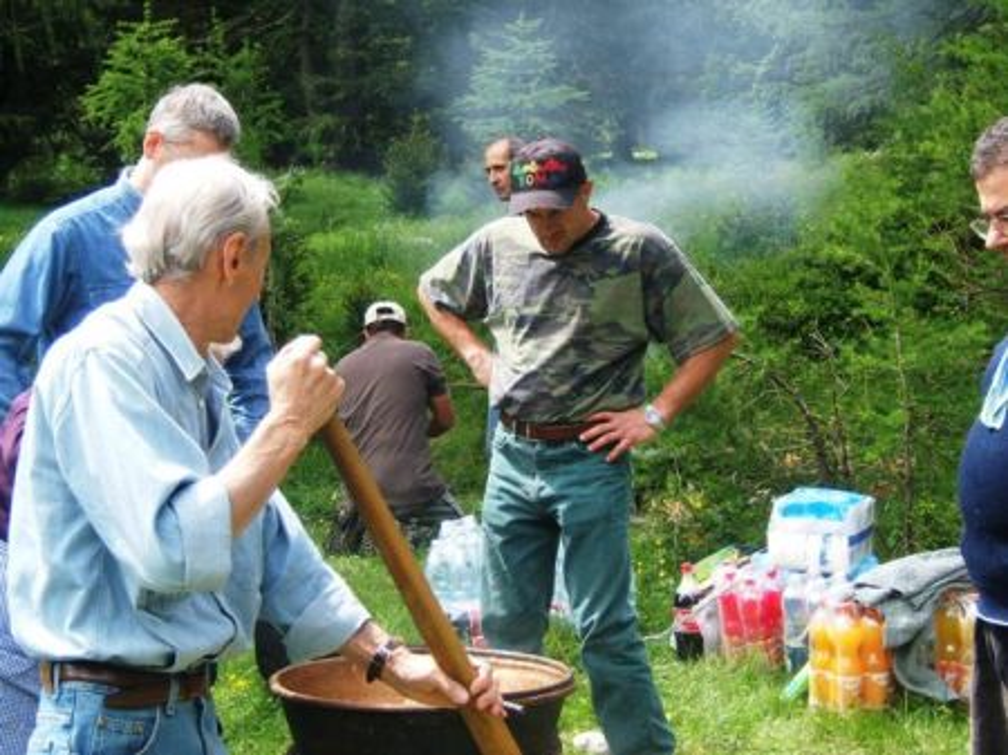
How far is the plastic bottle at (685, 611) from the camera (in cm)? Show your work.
Edge pixels: (683, 562), (691, 660)
Actual size: about 39.6 cm
Apparent size = sqrt((691 - 683)^2 + (660 - 562)^2) = 98 px
Focal length: about 1670 px
Distance from the camera = focal length * actual size / apparent size = 1670 * 39.6 / 98 = 674.8 cm
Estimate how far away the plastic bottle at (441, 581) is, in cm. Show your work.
Edge pixels: (439, 539), (446, 615)
Actual size: about 33.1 cm
Apparent size = sqrt((446 - 439)^2 + (615 - 539)^2) = 76 px
Distance from the camera = focal length * actual size / apparent size = 1670 * 33.1 / 76 = 727.3 cm
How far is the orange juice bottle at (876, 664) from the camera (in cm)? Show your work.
Edge pixels: (874, 609), (875, 709)
Actual size: about 35.8 cm
Apparent size = sqrt((875 - 874)^2 + (709 - 609)^2) = 100 px
Distance from the camera = focal length * actual size / apparent size = 1670 * 35.8 / 100 = 597.9 cm
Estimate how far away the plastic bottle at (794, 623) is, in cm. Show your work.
Edge pixels: (794, 573), (796, 671)
Actual size: about 38.0 cm
Apparent size = sqrt((796 - 794)^2 + (671 - 573)^2) = 98 px
Distance from the camera = focal length * actual size / apparent size = 1670 * 38.0 / 98 = 647.6 cm
